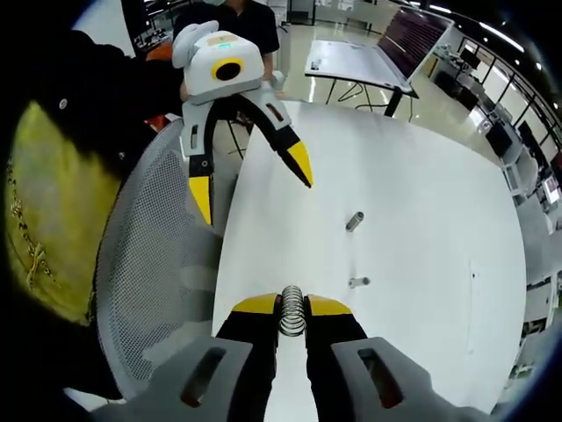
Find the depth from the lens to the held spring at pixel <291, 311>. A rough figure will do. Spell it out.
Ten centimetres.
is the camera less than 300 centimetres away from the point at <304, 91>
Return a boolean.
True
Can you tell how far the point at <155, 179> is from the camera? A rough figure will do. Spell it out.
Twenty-two centimetres.
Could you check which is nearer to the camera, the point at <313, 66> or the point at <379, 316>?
The point at <379, 316>.
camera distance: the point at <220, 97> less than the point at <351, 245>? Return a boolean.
True
